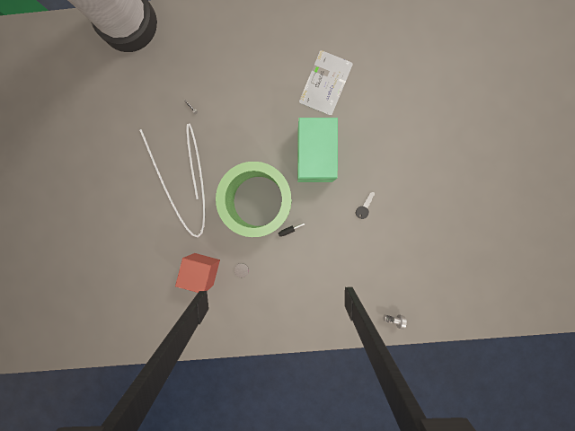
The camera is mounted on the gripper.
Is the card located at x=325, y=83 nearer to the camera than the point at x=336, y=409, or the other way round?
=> The card located at x=325, y=83
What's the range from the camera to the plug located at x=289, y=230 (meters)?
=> Around 0.34 meters
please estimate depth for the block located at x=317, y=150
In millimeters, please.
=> Around 301 millimeters
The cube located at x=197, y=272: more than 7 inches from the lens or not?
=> Yes
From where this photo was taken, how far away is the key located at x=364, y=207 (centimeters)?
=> Around 34 centimeters
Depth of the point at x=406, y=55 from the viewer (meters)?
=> Around 0.34 meters
